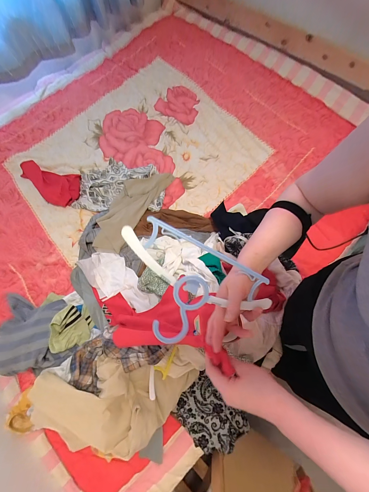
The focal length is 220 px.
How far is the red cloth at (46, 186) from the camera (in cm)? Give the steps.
Edge pixels: (20, 176), (79, 194)
Real span ≈ 29.4 cm
Span in pixels = √((79 − 20)² + (194 − 176)²) = 62 px
Distance from the camera = focal length × real span ÷ span in pixels = 220 × 29.4 ÷ 62 = 104.3 cm
